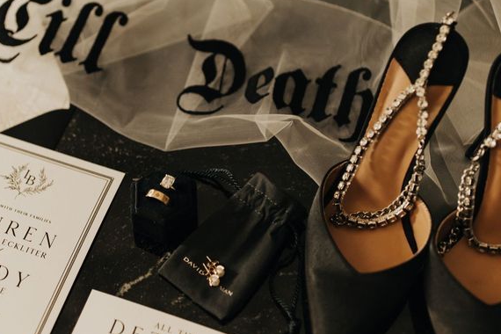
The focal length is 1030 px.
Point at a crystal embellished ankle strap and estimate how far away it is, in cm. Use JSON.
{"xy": [375, 133], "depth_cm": 73.9}
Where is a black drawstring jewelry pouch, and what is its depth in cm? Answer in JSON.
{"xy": [238, 250], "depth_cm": 71.6}
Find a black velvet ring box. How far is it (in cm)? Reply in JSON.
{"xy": [162, 214], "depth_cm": 70.6}
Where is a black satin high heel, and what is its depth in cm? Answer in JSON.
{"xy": [353, 200], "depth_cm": 74.6}
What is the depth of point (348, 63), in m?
0.821
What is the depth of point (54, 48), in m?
0.848
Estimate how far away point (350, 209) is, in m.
0.742
